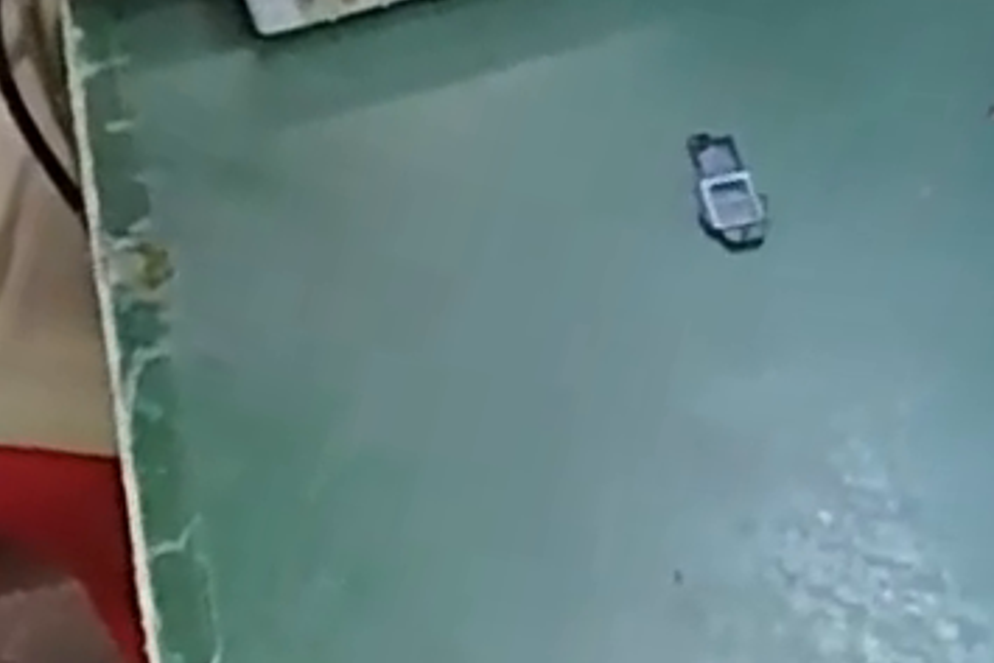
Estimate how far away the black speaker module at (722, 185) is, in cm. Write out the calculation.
Opposite edges: (719, 135), (738, 252)
Actual size ≈ 3.1 cm
Size in the image = √((738 − 719)² + (252 − 135)²) = 119 px
Focal length ≈ 1680 px
Distance = focal length × actual size / size in the image = 1680 × 3.1 / 119 = 43.8 cm
